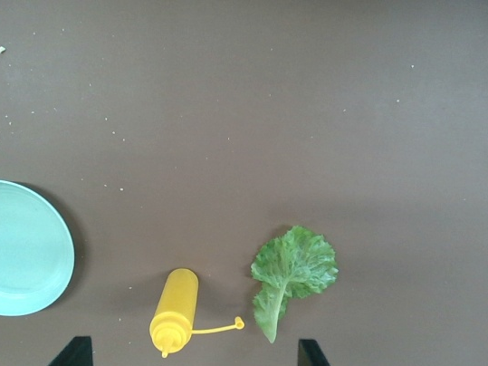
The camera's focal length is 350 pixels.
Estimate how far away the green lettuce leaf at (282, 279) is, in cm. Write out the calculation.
Physical size ≈ 14.1 cm
Endpoints: (255, 307), (324, 239)
Apparent size = √((324 − 255)² + (307 − 239)²) = 97 px
Distance = focal length × physical size ÷ apparent size = 350 × 14.1 ÷ 97 = 50.9 cm
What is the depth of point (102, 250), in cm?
51.2
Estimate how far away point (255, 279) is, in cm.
52.9
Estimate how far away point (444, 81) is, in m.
0.47
